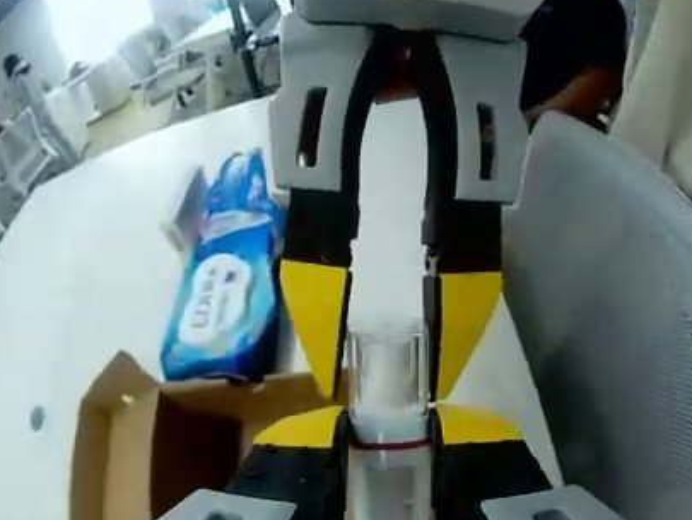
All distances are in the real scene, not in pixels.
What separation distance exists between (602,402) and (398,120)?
50.1 centimetres

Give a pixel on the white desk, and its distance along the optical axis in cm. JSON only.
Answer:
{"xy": [86, 288], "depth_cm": 45.6}

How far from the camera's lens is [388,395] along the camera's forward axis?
10.8 cm

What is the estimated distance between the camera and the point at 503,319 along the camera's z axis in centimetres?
30.4

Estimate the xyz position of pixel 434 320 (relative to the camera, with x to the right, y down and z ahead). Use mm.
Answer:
(28, 19, 111)

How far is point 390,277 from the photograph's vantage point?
1.185 feet

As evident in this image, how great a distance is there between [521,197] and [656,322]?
18.1 cm

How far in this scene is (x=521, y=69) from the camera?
0.331ft

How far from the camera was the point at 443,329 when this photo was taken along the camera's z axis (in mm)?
108

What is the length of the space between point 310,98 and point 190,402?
0.761ft

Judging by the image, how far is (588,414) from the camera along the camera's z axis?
0.757 feet

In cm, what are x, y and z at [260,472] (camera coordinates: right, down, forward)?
(-2.2, 5.1, 7.4)

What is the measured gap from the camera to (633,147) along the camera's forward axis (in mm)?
216

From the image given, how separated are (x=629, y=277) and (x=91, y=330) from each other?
0.596 meters

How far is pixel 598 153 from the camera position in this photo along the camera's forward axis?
8.87 inches

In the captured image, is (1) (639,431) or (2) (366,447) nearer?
(2) (366,447)

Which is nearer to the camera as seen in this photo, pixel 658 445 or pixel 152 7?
pixel 658 445

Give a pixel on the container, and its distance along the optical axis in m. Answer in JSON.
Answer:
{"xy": [388, 389], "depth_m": 0.109}

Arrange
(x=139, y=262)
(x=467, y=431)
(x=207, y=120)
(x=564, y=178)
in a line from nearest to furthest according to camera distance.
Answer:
(x=467, y=431), (x=564, y=178), (x=139, y=262), (x=207, y=120)
